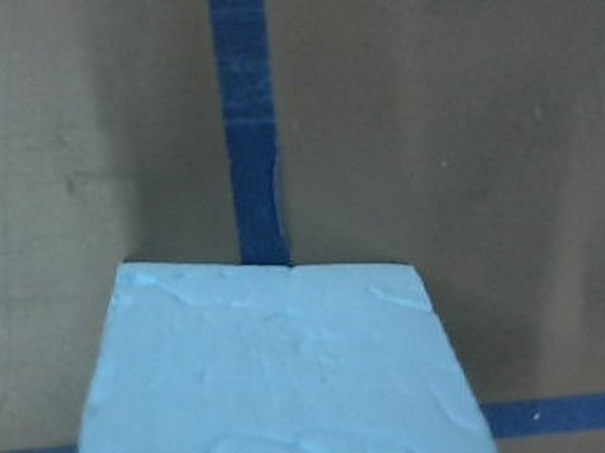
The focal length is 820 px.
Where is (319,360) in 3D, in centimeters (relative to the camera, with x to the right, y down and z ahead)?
(0.3, 2.2, 13.8)

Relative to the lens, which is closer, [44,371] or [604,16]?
[604,16]

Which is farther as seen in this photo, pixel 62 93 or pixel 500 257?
pixel 500 257

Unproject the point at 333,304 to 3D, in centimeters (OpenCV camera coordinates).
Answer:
(0.6, 1.5, 15.4)

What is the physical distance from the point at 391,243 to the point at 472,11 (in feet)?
0.16

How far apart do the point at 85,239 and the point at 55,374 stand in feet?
0.11

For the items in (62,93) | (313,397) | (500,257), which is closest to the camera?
(313,397)

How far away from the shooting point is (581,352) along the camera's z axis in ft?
0.60

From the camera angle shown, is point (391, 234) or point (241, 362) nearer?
point (241, 362)

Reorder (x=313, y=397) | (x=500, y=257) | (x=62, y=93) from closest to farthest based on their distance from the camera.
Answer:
(x=313, y=397), (x=62, y=93), (x=500, y=257)

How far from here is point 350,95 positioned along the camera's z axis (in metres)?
0.16

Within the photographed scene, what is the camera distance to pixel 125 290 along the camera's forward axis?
0.15 m

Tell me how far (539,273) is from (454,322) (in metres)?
0.02

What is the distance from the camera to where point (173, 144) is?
157 millimetres

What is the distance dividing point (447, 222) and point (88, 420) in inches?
3.27

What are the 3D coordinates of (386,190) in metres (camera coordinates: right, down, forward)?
(0.016, -0.007, 0.164)

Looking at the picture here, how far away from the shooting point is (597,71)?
0.517 feet

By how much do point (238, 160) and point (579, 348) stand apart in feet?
0.28

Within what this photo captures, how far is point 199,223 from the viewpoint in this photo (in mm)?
164

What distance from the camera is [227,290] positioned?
6.18 inches

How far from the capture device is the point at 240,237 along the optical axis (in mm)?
166

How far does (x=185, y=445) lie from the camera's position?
0.383 feet

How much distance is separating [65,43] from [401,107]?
6.4cm
